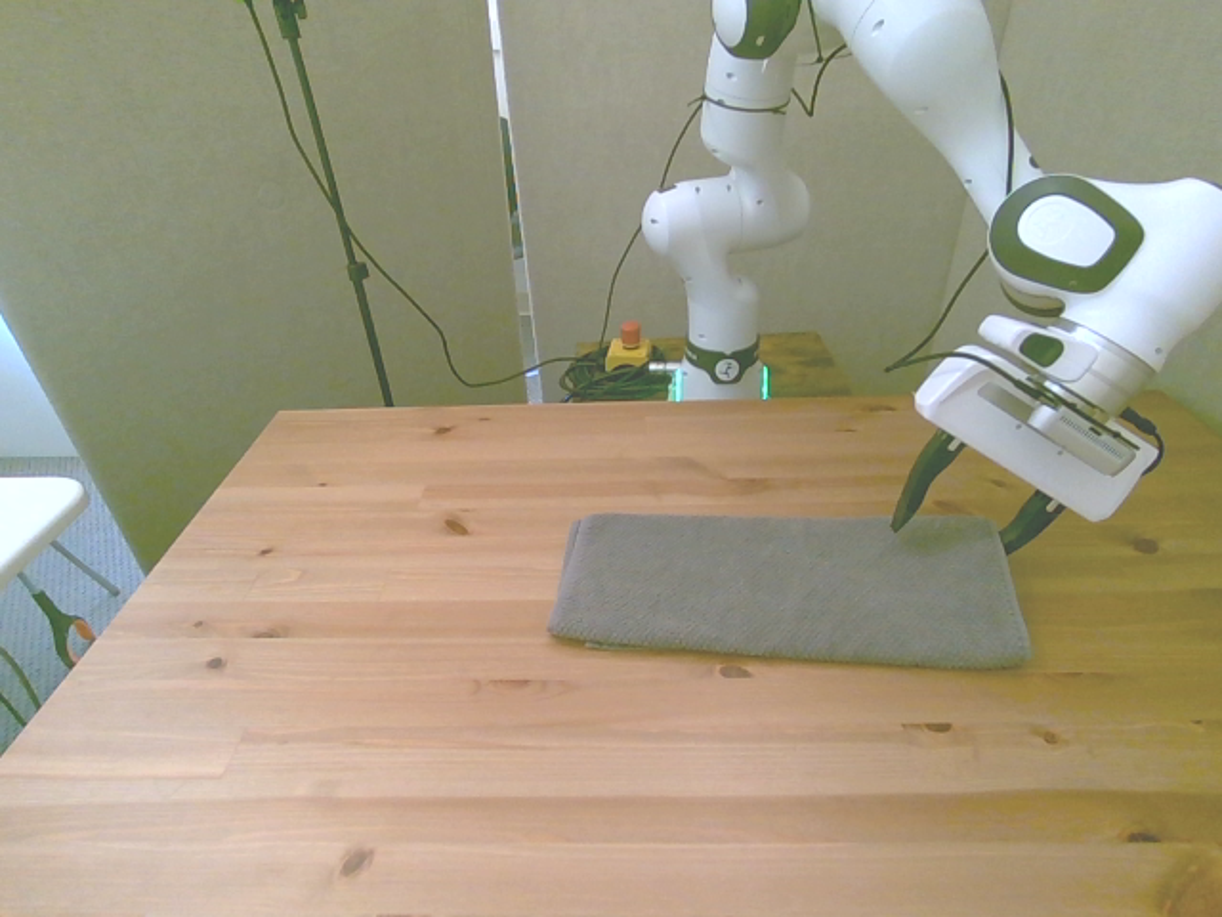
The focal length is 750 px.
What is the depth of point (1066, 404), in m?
0.61
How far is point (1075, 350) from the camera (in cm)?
59.2
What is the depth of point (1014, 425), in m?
0.63
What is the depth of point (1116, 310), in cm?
58.6
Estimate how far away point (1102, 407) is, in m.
0.60
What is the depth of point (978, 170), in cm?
73.5
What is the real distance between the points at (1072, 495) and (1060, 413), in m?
0.08
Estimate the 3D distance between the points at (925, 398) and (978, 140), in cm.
28.6
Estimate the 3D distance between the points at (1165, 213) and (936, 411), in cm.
21.7
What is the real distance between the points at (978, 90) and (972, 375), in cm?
28.4
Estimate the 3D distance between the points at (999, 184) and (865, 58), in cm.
17.7
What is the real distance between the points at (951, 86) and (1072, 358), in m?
0.28
